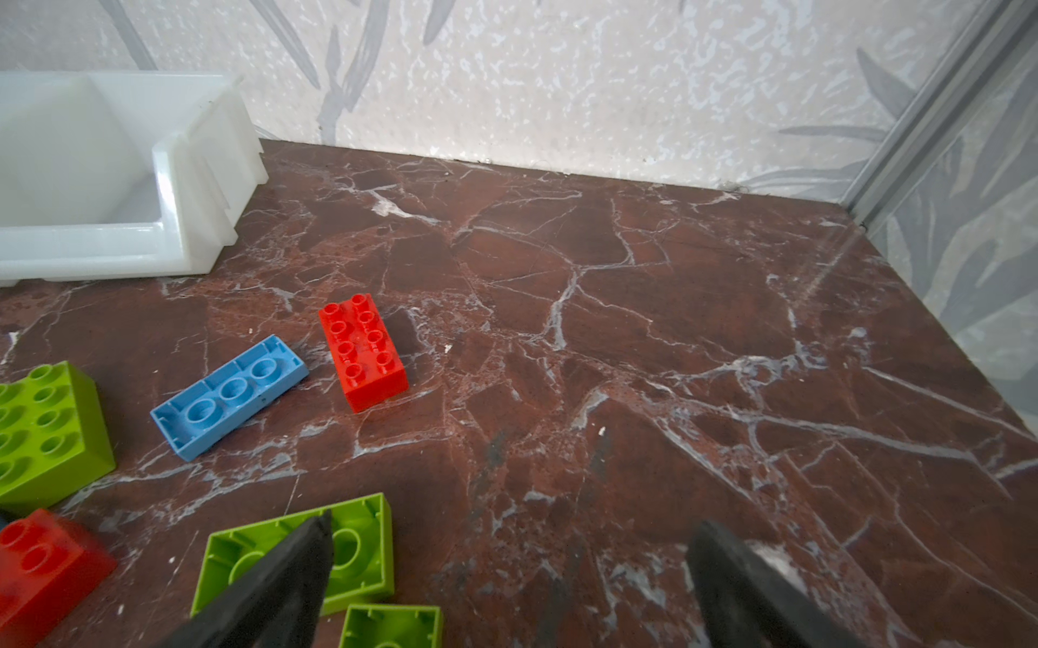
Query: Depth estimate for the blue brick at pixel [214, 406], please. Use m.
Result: 0.182 m
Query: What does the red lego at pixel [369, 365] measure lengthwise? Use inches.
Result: 2.5 in
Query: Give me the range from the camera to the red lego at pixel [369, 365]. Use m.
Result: 0.197 m
